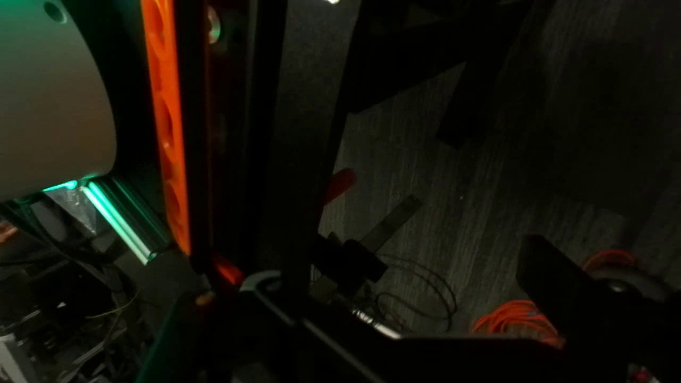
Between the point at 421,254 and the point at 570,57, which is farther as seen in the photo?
the point at 421,254

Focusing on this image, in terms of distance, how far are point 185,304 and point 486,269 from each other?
1.146 meters

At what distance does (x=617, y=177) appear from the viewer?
84.0cm

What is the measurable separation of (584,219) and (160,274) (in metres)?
0.915

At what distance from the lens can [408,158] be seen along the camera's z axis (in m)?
1.107

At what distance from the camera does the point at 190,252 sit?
256 mm

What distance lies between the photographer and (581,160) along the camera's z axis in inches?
34.03

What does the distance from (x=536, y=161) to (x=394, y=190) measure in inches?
15.92

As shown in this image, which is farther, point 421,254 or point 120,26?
point 421,254

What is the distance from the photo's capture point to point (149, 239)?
1.036ft

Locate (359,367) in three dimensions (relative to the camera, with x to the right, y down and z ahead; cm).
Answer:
(0.4, 3.5, 7.8)

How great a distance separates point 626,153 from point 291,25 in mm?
882

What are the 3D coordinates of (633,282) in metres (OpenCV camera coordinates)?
(0.674, 0.204, 0.904)

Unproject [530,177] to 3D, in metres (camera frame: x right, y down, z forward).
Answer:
(0.455, -0.041, 0.945)

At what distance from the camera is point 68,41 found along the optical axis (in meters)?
0.219

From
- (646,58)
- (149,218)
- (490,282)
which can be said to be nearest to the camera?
(149,218)

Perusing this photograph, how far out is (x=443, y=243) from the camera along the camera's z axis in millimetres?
1174

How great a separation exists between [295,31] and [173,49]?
54 millimetres

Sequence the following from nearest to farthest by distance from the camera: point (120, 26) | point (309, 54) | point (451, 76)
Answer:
point (309, 54) < point (120, 26) < point (451, 76)

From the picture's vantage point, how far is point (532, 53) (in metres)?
0.821

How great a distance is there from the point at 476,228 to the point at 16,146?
41.15 inches

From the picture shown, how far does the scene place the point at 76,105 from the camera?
0.226 metres
